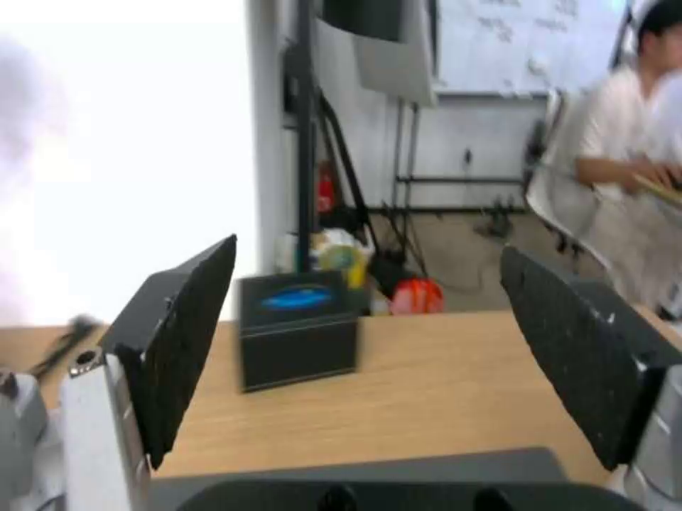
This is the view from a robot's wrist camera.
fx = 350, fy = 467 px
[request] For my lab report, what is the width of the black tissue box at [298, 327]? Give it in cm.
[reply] 19.3 centimetres.
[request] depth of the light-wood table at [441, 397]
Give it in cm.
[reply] 58.3 centimetres.
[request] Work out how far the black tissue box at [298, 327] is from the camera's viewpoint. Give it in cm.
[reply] 55.1 centimetres.
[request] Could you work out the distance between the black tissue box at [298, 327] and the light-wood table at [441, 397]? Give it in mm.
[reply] 259 millimetres.
